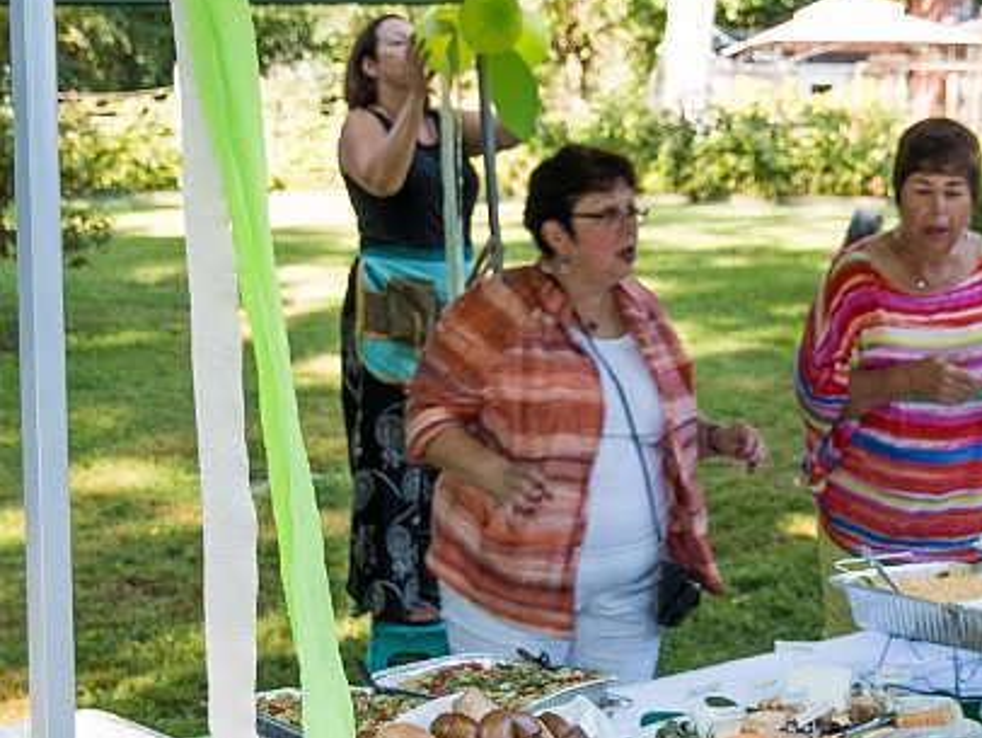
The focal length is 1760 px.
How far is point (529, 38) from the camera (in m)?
3.87
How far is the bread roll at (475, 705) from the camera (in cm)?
230.1
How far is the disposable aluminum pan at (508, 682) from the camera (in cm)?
258.4
